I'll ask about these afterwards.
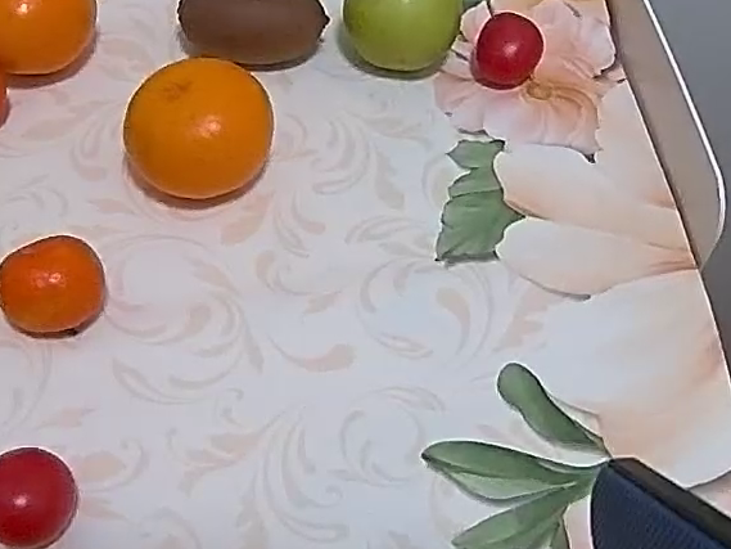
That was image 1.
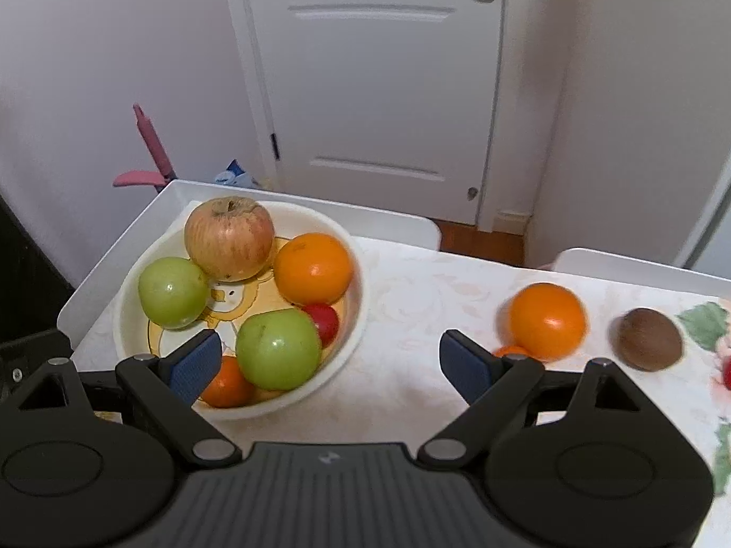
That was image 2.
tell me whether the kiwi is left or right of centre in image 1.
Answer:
Left
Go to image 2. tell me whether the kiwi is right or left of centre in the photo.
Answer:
Right
